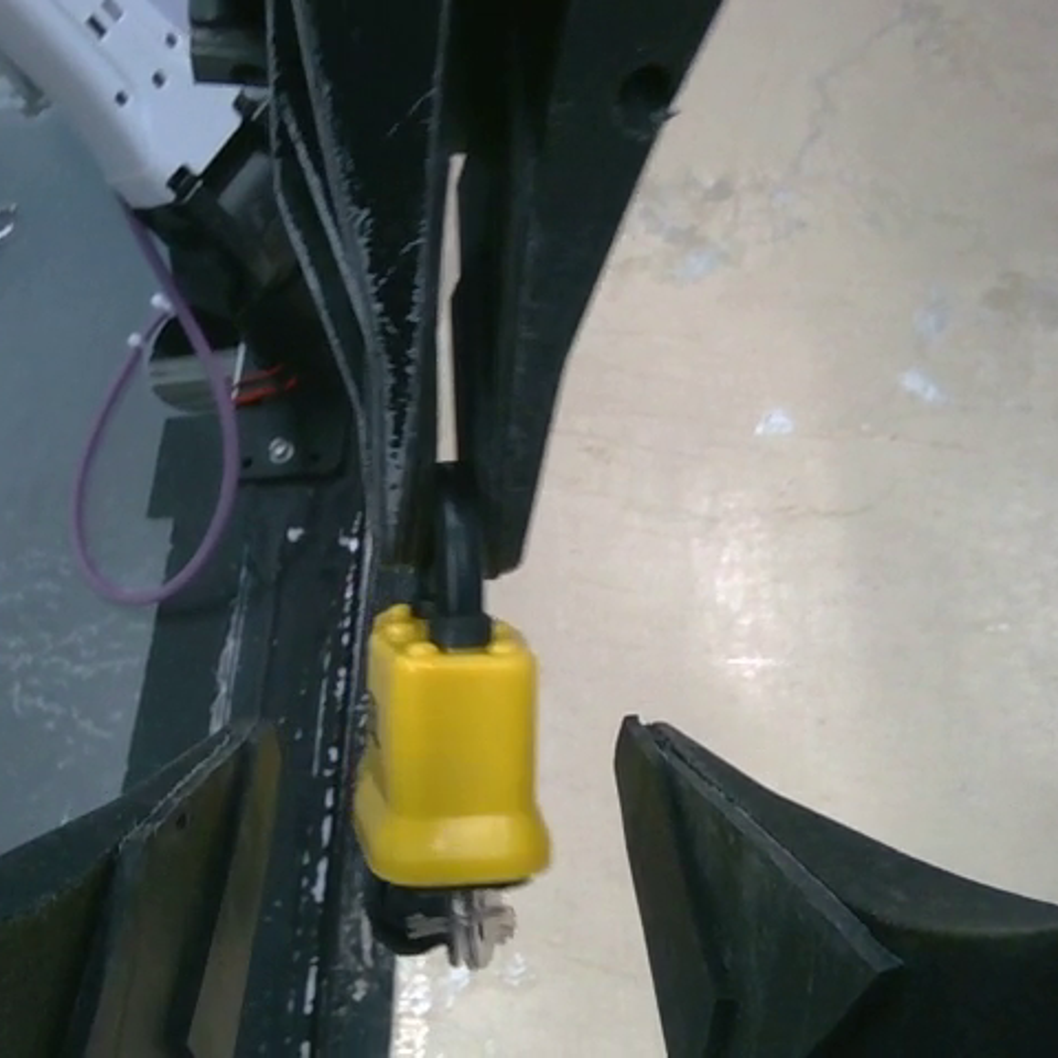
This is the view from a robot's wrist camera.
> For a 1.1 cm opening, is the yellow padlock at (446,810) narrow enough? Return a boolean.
False
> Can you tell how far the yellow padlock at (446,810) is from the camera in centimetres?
Its depth is about 14.2 cm.
